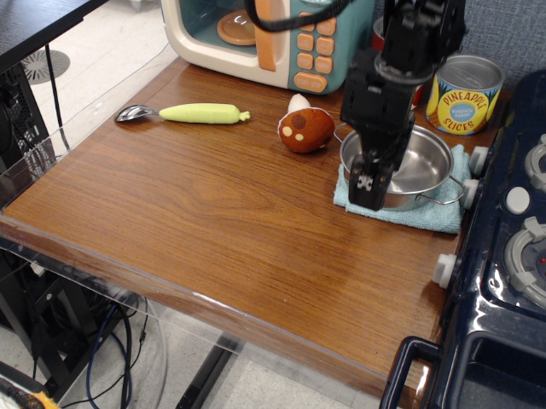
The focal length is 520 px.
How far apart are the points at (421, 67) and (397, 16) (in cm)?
3.7
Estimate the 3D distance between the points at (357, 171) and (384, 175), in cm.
1.9
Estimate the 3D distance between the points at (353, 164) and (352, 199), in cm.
4.0
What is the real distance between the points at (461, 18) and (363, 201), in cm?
14.7
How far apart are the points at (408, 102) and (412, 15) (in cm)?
5.7
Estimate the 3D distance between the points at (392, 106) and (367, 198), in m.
0.074
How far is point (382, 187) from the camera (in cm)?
37.5
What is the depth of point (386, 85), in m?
0.354
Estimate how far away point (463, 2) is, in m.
0.317
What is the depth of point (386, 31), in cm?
35.0
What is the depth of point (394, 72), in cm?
34.5
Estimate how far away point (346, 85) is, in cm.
36.8
